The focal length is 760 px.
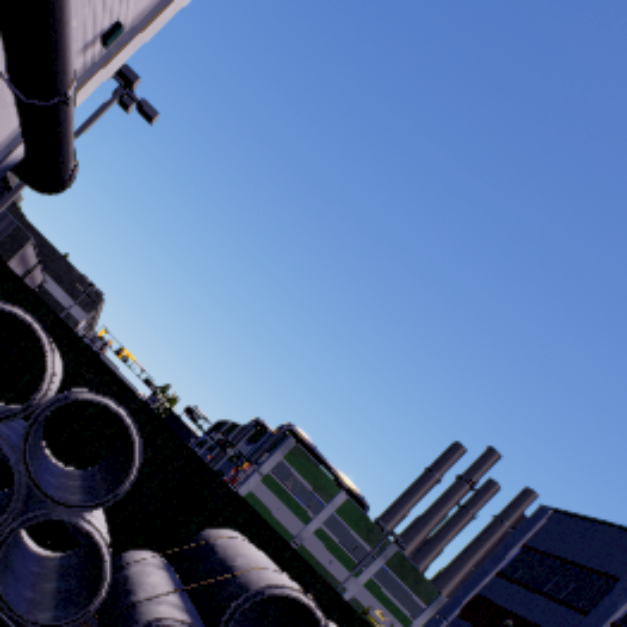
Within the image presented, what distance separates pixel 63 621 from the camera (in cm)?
494

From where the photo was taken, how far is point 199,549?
7049 millimetres

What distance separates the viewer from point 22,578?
222 inches

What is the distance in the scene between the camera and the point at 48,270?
241ft

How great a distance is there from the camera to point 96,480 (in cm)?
617

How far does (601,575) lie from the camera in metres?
32.5

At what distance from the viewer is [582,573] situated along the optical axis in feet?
110

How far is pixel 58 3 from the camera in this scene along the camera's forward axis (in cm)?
945

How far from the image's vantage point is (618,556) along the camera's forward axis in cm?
3287
